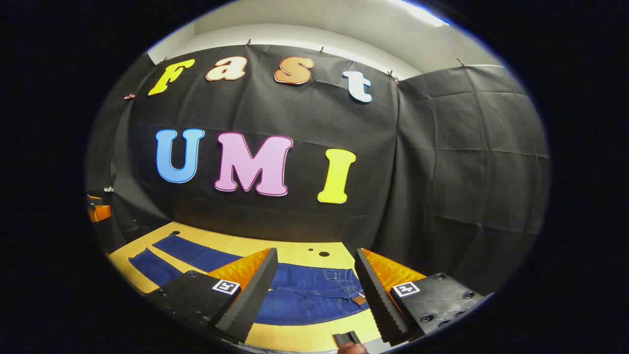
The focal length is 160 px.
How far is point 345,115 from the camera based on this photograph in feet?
2.502

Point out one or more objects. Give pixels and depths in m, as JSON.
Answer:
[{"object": "jeans", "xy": [304, 292], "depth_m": 0.383}]

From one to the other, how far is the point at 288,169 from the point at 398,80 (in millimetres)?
1099

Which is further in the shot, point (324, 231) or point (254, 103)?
point (324, 231)

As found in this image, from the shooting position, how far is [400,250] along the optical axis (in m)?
0.737

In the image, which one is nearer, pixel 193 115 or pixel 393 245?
pixel 193 115

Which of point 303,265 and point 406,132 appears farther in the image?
point 406,132

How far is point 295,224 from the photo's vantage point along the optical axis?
2.644 feet

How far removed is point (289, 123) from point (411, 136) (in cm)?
70.6

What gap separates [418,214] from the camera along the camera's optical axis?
723 millimetres

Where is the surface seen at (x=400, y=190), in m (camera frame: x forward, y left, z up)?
(0.808, -0.491, -0.063)

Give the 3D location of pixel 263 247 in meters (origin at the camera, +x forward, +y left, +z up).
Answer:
(0.715, 0.268, -0.391)

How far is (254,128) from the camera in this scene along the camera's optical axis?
67.3 centimetres

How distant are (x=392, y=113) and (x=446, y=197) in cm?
66.4

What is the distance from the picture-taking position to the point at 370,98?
0.779 meters

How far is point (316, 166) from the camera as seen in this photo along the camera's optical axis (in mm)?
769

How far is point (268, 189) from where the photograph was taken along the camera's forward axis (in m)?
0.733

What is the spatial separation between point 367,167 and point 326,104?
1.463 ft
